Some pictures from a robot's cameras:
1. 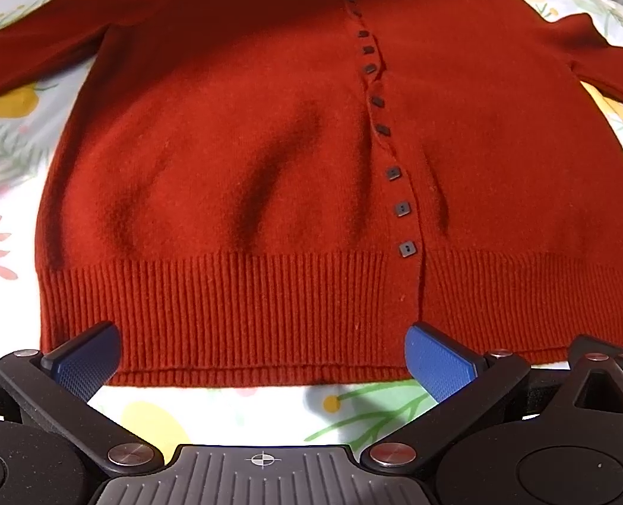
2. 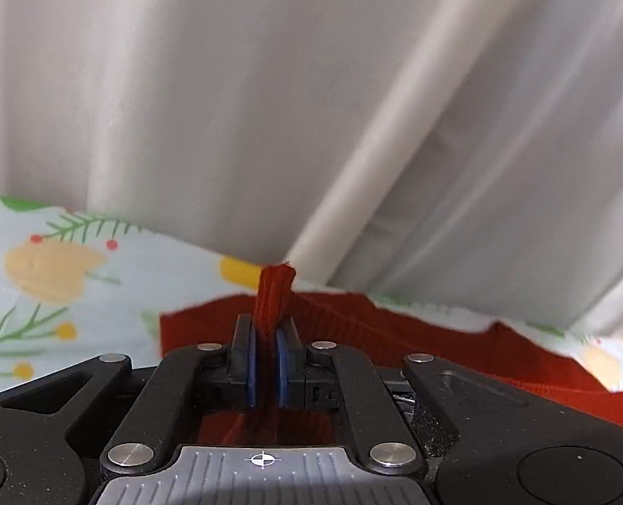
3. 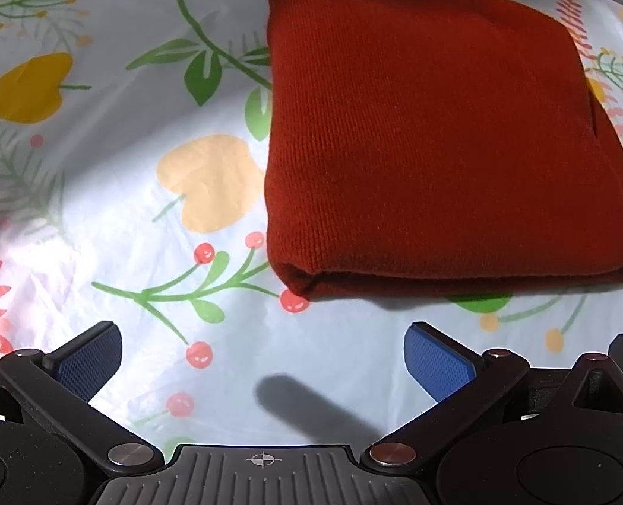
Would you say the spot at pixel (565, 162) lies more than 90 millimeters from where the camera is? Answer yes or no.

yes

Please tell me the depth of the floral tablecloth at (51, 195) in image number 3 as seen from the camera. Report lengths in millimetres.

241 millimeters

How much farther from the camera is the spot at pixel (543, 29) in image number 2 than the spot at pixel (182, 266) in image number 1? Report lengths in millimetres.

42 millimeters

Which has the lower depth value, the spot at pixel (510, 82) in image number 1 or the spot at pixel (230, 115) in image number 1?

the spot at pixel (230, 115) in image number 1

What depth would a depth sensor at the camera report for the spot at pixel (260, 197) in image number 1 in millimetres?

284 millimeters

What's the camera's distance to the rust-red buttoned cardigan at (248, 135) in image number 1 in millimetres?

308 millimeters

